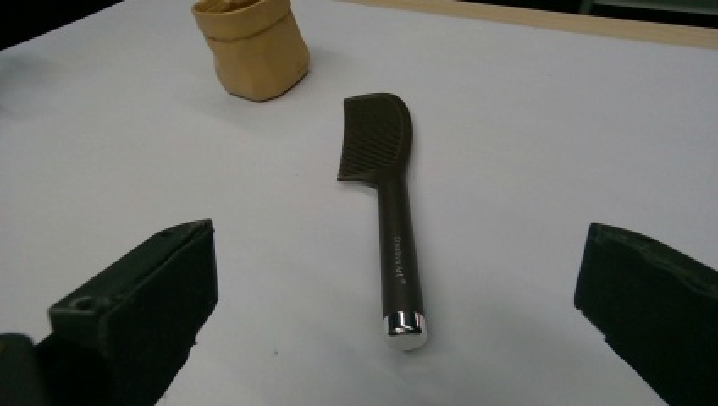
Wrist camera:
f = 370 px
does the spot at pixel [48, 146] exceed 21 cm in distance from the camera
yes
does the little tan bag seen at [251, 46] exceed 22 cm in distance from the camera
yes
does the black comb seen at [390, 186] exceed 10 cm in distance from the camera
yes
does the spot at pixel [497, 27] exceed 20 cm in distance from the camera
yes
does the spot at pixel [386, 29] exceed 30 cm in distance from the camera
yes
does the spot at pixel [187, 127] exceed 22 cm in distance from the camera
yes
